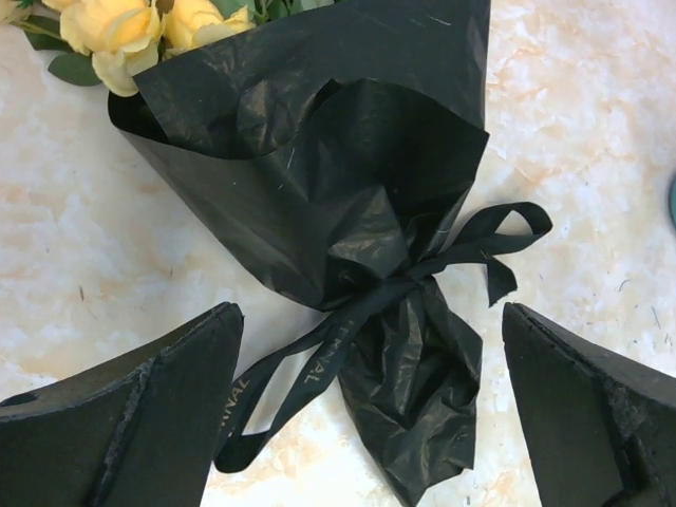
1. Is the black wrapping sheet at <338, 136> less than 200 mm from where the fingers end? Write 1 for yes and 0 for no.
1
2. whats the distance gripper tips -> the black ribbon at <479, 243>
Reply in plain English.
242 mm.
